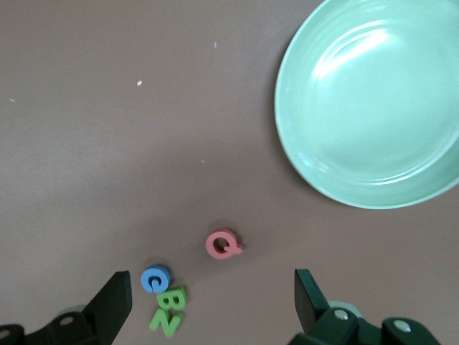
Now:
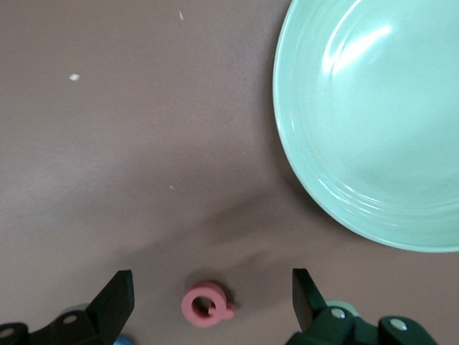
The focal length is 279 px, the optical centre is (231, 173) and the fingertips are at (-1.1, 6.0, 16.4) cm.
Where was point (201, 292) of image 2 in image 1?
[220, 235]
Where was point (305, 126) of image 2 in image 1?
[296, 123]
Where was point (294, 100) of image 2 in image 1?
[289, 106]
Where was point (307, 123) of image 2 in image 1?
[297, 121]
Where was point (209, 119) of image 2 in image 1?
[230, 116]
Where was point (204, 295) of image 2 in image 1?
[221, 237]
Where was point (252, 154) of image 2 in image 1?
[259, 140]
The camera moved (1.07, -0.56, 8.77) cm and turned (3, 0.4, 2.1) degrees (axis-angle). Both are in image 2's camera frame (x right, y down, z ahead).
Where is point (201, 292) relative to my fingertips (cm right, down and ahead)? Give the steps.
In image 1: (220, 235)
Lens distortion: small
Without the rotation = (220, 235) rotated by (-3, -0.4, -2.1) degrees = (220, 251)
Disparity in y = 251 - 292 = -41 px
Pixels from centre = 251 - 173 = 78 px
Depth = (focal length · move down - pixels from centre · move ahead) / disparity = (279 · (-0.56) - 78 · 8.77) / (-41) = (-156.24 - 684.06) / (-41) = -840.3 / (-41) = 20.5 cm
Right of the camera = (x - centre x) · depth / focal length = (201 - 231) · 20.5 / 279 = -2.2 cm
Down from the camera = (y - centre y) · depth / focal length = (292 - 173) · 20.5 / 279 = 8.7 cm
From the fingertips = (right, down, depth) - fingertips = (-2.2, 8.7, 20.5) - (-1.1, 6.0, 16.4) = (-1.1, 2.7, 4.1) cm
Would closing now pinch that exact spot? no
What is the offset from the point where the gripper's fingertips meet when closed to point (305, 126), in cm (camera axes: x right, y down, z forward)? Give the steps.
In image 1: (296, 123)
Lens distortion: small
Without the rotation = (296, 123) rotated by (-3, -0.4, -2.1) degrees = (292, 136)
Disparity in x = 292 - 305 = -13 px
Pixels from centre = 292 - 231 = 61 px
Depth = (focal length · move right - pixels from centre · move ahead) / disparity = (279 · 1.07 - 61 · 8.77) / (-13) = (298.53 - 534.97) / (-13) = -236.44 / (-13) = 18.2 cm
Right of the camera = (x - centre x) · depth / focal length = (305 - 231) · 18.2 / 279 = 4.8 cm
Down from the camera = (y - centre y) · depth / focal length = (126 - 173) · 18.2 / 279 = -3.1 cm
From the fingertips = (right, down, depth) - fingertips = (4.8, -3.1, 18.2) - (-1.1, 6.0, 16.4) = (5.9, -9.1, 1.8) cm
Would closing now pinch that exact spot? no
